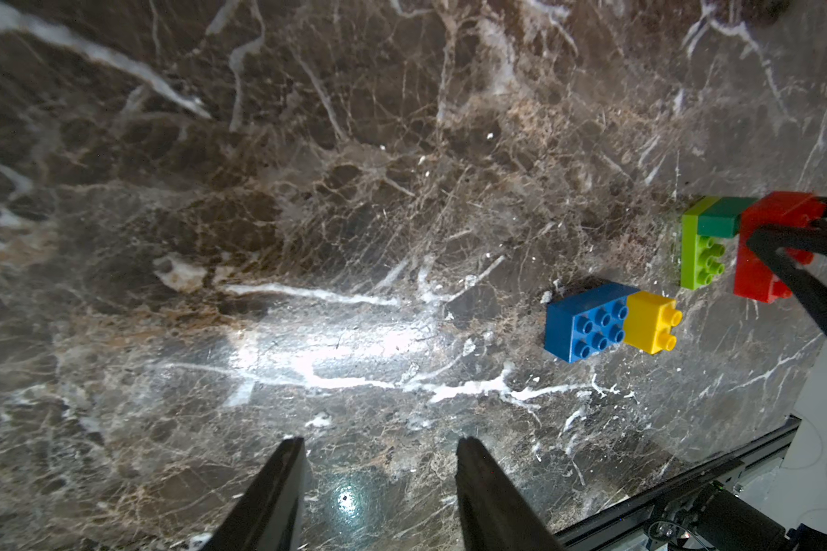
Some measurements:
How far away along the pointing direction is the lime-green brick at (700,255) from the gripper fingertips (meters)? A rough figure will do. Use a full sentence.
The forward distance from the fingertips along the tool axis to the lime-green brick at (700,255) is 0.16 meters.

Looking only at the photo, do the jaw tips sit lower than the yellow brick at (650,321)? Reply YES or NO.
YES.

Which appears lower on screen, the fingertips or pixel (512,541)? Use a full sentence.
In the photo, pixel (512,541) appears lower than the fingertips.

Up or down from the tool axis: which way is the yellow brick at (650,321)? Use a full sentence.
In the tool frame, the vertical direction toward the yellow brick at (650,321) is down.

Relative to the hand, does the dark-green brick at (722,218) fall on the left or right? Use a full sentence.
The dark-green brick at (722,218) lies to the gripper's right.

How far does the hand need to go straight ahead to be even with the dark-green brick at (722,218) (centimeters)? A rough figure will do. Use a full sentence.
The approach depth from the fingertips to the dark-green brick at (722,218) is about 15 centimeters.

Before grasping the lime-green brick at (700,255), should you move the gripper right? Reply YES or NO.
YES

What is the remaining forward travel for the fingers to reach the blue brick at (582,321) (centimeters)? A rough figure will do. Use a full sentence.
The axial distance from the jaws to the blue brick at (582,321) is 9 centimeters.

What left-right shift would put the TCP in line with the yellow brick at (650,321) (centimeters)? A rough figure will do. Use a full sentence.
To be in line with the yellow brick at (650,321), the fingertips should slide 17 centimeters to the right.

